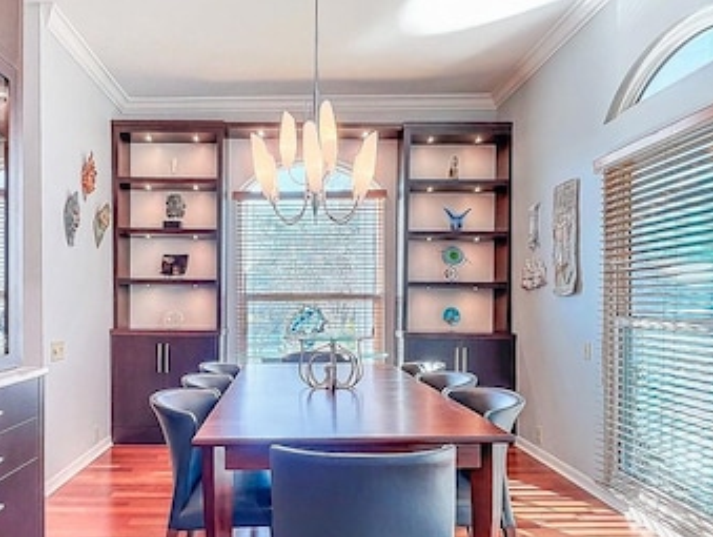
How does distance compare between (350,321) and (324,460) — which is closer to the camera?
(324,460)

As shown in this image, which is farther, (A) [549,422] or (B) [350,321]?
(B) [350,321]

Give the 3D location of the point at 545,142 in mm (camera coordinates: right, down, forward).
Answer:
(1357, -913, 4829)

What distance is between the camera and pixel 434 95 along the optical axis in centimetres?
568

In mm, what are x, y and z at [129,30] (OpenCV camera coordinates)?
(-1535, -1581, 4119)

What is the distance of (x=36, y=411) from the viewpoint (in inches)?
96.8

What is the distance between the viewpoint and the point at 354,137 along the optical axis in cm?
563

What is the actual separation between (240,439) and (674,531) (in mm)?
2482

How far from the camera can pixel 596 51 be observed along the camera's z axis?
160 inches

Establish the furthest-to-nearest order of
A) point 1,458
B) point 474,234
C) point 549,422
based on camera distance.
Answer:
1. point 474,234
2. point 549,422
3. point 1,458

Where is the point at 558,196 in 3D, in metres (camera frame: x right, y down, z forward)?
(1.38, -0.49, 4.58)

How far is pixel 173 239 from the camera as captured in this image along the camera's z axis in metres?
5.50

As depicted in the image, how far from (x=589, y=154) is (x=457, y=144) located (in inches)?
70.0

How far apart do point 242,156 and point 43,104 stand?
2171 mm

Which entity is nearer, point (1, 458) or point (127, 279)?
point (1, 458)

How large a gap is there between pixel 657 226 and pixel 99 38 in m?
3.67

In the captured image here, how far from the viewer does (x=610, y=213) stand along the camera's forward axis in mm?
3876

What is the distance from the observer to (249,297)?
18.4 feet

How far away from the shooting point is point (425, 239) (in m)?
5.63

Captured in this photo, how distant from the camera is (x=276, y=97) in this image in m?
5.55

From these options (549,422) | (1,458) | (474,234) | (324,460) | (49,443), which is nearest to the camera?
(324,460)

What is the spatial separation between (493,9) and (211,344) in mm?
3204

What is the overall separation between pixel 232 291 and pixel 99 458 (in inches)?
72.4
